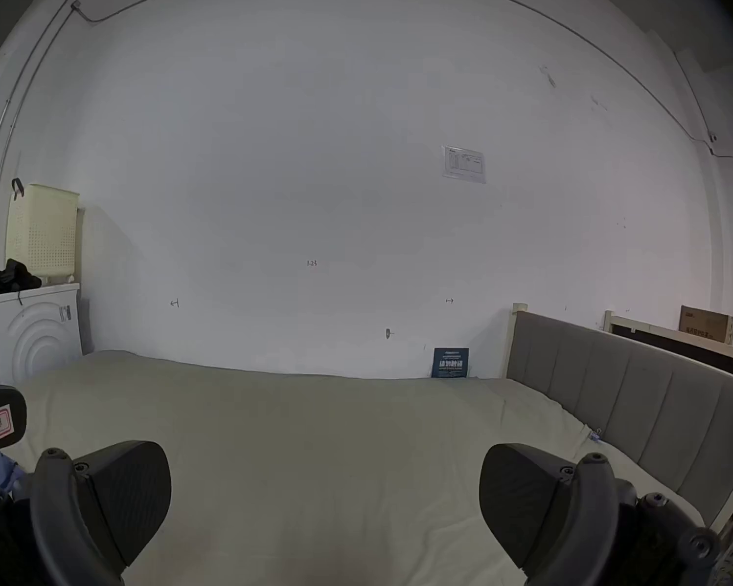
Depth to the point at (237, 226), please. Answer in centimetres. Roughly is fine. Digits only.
109
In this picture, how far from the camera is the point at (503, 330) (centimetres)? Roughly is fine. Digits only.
125
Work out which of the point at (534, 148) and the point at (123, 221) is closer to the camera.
point at (123, 221)
